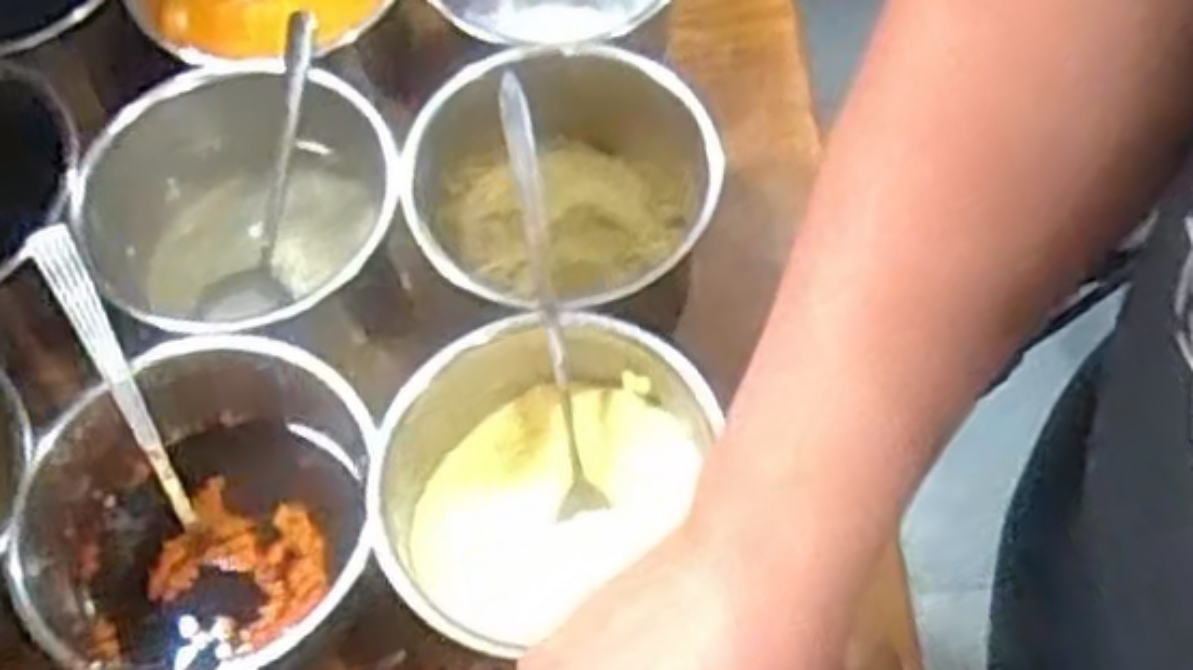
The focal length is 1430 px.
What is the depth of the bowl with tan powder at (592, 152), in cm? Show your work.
Opposite edges: (402, 186), (723, 186)
Actual size ≈ 14.5 cm
Size in the image = 723 - 402 = 321 px
Distance = focal length × actual size / size in the image = 1430 × 14.5 / 321 = 64.6 cm
